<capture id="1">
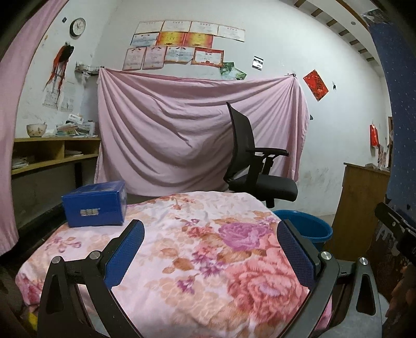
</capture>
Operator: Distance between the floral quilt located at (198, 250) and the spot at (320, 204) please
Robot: 194.8 cm.
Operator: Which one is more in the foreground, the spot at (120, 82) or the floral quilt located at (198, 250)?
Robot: The floral quilt located at (198, 250).
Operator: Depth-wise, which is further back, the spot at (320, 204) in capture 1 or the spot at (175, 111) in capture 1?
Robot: The spot at (320, 204) in capture 1.
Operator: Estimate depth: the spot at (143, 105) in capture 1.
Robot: 111.4 cm.
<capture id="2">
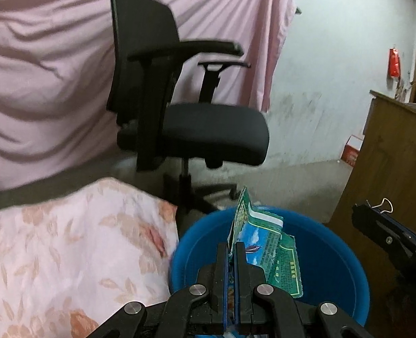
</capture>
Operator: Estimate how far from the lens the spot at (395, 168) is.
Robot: 42.7 cm.
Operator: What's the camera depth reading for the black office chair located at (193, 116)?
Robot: 61.1 cm.
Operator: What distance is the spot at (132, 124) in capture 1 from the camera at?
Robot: 111.4 cm.
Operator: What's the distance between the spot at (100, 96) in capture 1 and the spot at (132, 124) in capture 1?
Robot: 43.1 cm.
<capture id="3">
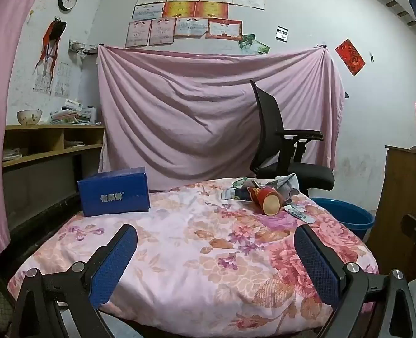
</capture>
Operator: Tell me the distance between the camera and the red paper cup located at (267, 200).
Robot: 37.6 cm.
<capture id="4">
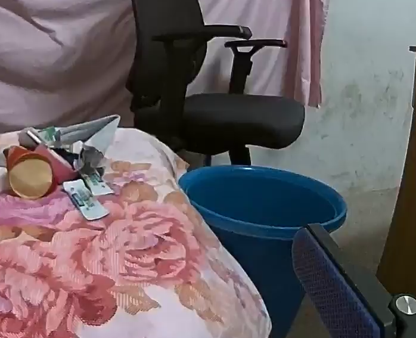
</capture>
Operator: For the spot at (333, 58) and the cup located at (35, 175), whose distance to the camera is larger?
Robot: The spot at (333, 58).
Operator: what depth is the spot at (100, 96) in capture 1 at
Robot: 99.7 cm.
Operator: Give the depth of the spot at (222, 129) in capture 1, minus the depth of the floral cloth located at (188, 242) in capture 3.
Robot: 97.9 cm.
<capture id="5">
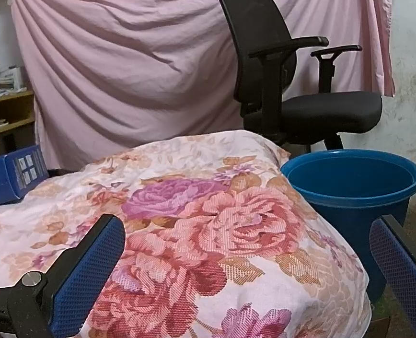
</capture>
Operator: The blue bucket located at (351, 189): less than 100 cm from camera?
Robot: Yes.
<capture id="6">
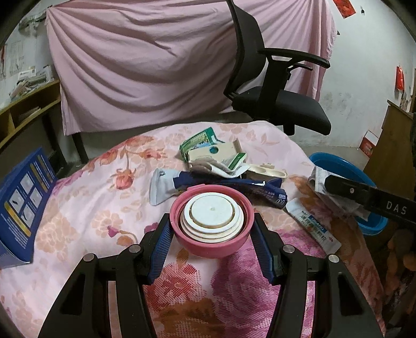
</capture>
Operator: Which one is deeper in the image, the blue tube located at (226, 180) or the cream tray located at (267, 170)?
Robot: The cream tray.
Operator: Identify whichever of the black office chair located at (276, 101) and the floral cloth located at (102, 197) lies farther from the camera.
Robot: The black office chair.
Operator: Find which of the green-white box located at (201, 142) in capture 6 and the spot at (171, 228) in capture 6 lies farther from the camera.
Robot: The green-white box located at (201, 142) in capture 6.
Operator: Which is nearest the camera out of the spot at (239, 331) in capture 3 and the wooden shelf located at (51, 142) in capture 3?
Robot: The spot at (239, 331) in capture 3.
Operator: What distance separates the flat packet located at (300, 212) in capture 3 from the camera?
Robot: 36.8 cm.
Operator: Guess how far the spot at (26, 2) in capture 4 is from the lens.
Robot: 107.4 cm.
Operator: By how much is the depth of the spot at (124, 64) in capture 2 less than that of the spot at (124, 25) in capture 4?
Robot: 76.0 cm.
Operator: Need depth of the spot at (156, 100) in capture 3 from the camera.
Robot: 123.6 cm.
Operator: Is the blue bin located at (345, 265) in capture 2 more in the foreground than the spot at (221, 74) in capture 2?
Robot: Yes.
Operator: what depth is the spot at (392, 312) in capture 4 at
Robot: 6.9 cm.
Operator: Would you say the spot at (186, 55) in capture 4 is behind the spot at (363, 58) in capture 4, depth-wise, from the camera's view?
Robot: No.
